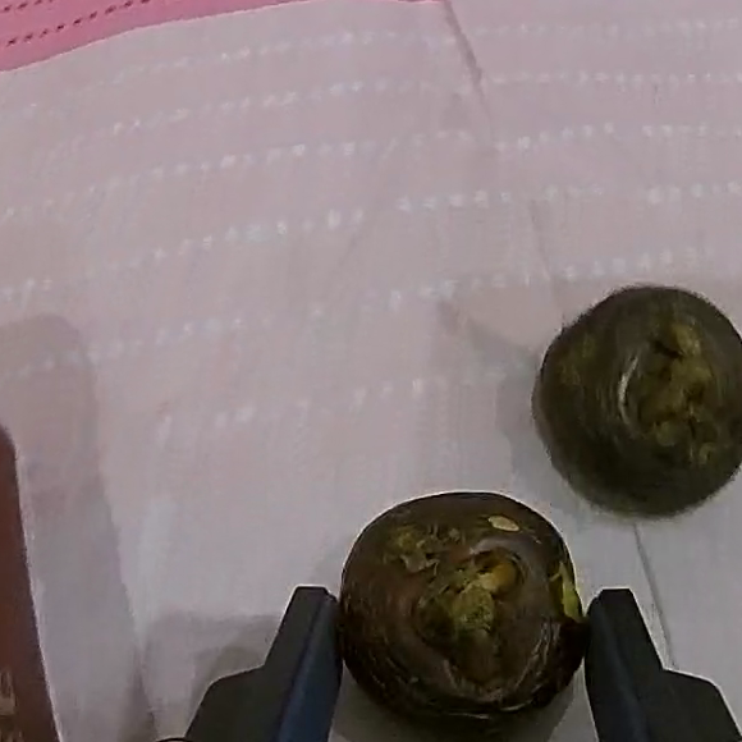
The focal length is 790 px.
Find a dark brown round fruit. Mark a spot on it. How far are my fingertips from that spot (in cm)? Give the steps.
Where the fingertips would meet: pixel (462, 617), depth ≈ 13.1 cm
Dark brown round fruit: pixel (458, 622), depth ≈ 10.7 cm
Forward = object depth − fingertip depth = 10.7 − 13.1 = -2.4 cm
Right of the fingertips ≈ -0.1 cm
Down from the fingertips ≈ -0.5 cm
Distance = √(forward² + right² + down²) = √((-2.4)² + (-0.1)² + (-0.5)²) = 2.5 cm
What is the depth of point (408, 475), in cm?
14.7
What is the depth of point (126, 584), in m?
0.135
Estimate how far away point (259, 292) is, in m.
0.160
